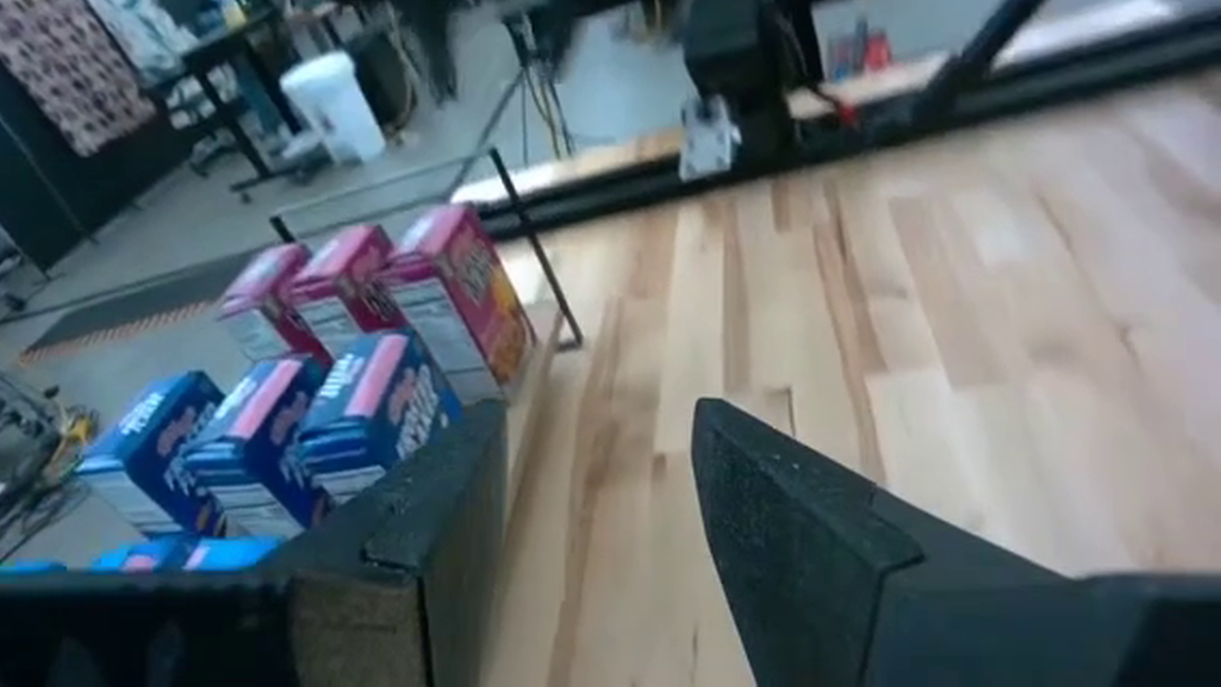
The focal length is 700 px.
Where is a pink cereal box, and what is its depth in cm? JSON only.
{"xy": [257, 317], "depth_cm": 46.2}
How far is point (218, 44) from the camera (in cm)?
413.5
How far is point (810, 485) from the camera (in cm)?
7.4
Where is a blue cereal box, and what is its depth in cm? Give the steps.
Pixel: (386, 403)
Opposite edges: (302, 457), (431, 360)
Size in the image = √((431 - 302)² + (457 - 360)²) = 161 px
Real size ≈ 7.8 cm
Distance = focal length × real size / size in the image = 700 × 7.8 / 161 = 33.9 cm
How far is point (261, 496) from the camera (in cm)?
33.1
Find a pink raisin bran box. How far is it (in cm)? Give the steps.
Pixel: (448, 285)
Opposite edges: (416, 224), (508, 394)
Size in the image = √((508 - 416)² + (394 - 224)²) = 193 px
Real size ≈ 12.5 cm
Distance = focal length × real size / size in the image = 700 × 12.5 / 193 = 45.3 cm
